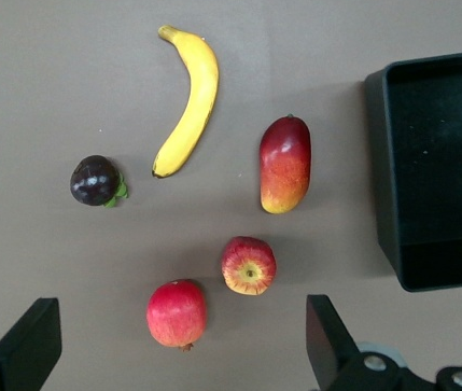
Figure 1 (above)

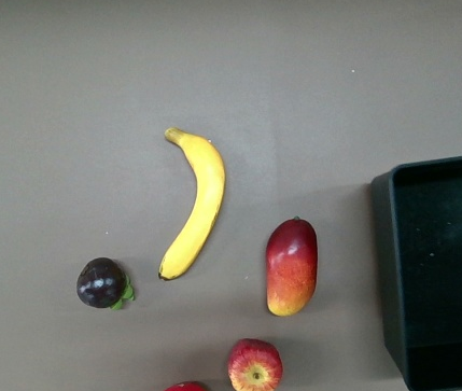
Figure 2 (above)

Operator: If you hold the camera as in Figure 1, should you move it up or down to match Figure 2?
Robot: Up.
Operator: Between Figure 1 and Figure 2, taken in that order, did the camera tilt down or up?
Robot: Up.
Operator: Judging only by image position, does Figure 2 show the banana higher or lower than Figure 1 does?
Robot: Lower.
